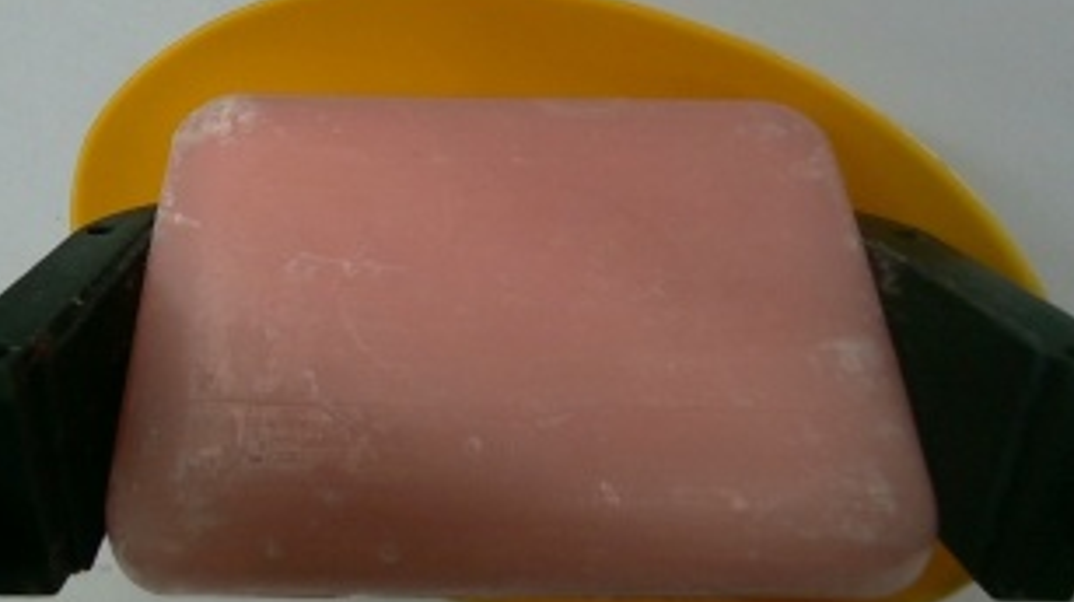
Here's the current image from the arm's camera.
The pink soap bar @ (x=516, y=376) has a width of five centimetres.
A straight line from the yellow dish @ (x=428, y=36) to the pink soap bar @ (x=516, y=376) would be six centimetres long.
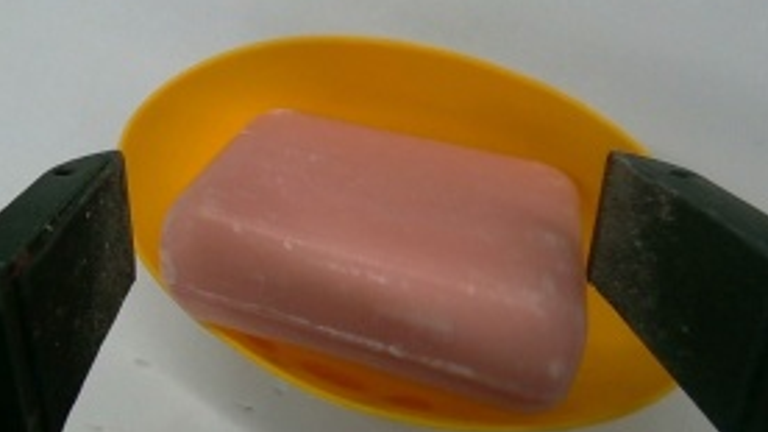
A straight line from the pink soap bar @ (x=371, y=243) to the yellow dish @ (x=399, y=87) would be five centimetres long.
